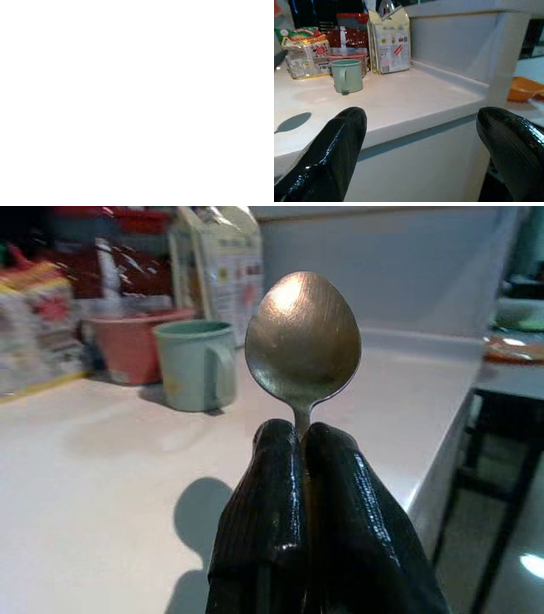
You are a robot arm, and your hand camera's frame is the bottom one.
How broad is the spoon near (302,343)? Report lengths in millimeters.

42mm

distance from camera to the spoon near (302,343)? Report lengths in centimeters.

12.5cm

